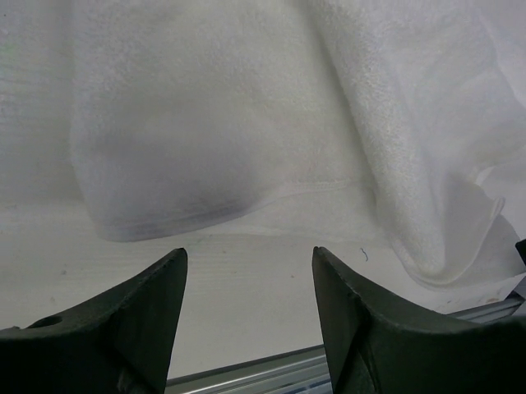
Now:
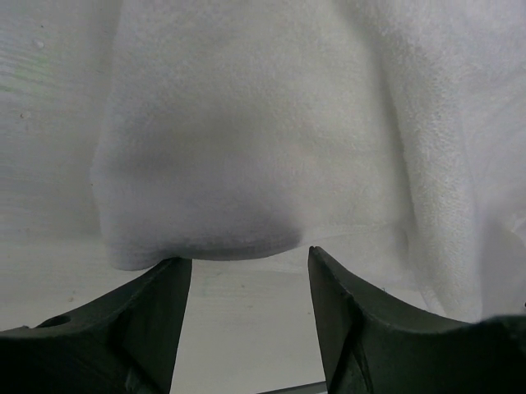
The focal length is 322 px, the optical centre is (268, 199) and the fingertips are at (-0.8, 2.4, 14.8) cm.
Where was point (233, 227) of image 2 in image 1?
[205, 192]
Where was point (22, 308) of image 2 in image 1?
[19, 283]
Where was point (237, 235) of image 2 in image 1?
[210, 200]
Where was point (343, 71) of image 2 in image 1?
[282, 37]
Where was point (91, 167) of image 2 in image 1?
[68, 146]
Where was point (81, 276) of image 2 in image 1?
[72, 248]
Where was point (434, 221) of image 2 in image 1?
[384, 169]
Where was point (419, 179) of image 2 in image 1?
[365, 130]
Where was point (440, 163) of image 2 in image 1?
[379, 113]
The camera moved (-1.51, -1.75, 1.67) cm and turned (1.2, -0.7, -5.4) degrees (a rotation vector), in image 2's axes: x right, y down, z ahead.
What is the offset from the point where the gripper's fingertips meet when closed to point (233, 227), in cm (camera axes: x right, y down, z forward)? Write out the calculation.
Match in image 1: (205, 192)
Lens distortion: small
With the camera's turn undone = (205, 192) rotated by (-1.2, 0.7, 5.4) degrees = (210, 193)
Parallax in y = 193 - 227 = -34 px
Pixels from centre = 193 - 199 = -6 px
Depth = (focal length * move down - pixels from centre * move ahead) / parallax = (322 * (-1.75) - (-6) * 1.67) / (-34) = (-563.5 - (-10.02)) / (-34) = -553.48 / (-34) = 16.3 cm
Right of the camera = (x - centre x) * depth / focal length = (233 - 268) * 16.3 / 322 = -1.8 cm
Down from the camera = (y - centre y) * depth / focal length = (227 - 199) * 16.3 / 322 = 1.4 cm
Offset = (right, down, depth) - fingertips = (-1.8, 1.4, 16.3) - (-0.8, 2.4, 14.8) = (-1.0, -1.0, 1.5) cm
Between the fingers? no
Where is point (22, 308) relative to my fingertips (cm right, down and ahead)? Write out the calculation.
Match in image 1: (19, 283)
Lens distortion: small
With the camera's turn undone = (19, 283) rotated by (-1.2, 0.7, 5.4) degrees = (17, 266)
Parallax in y = 266 - 308 = -42 px
Pixels from centre = 266 - 199 = 67 px
Depth = (focal length * move down - pixels from centre * move ahead) / parallax = (322 * (-1.75) - 67 * 1.67) / (-42) = (-563.5 - 111.89) / (-42) = -675.39 / (-42) = 16.1 cm
Right of the camera: about -12.5 cm
Down from the camera: about 5.5 cm
Offset = (right, down, depth) - fingertips = (-12.5, 5.5, 16.1) - (-0.8, 2.4, 14.8) = (-11.7, 3.1, 1.3) cm
Between the fingers? no
